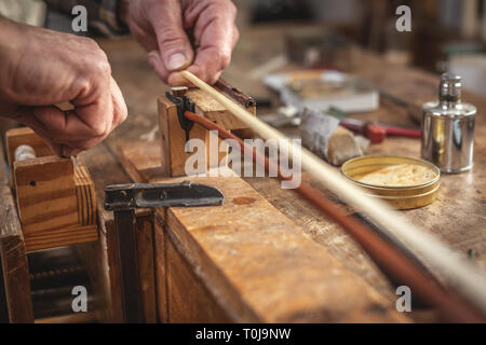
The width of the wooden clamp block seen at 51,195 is 67 millimetres.
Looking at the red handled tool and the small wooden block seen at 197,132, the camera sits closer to the small wooden block.
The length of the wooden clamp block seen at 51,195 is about 110 millimetres.
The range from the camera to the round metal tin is 715 millimetres.
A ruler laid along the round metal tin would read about 83 millimetres.
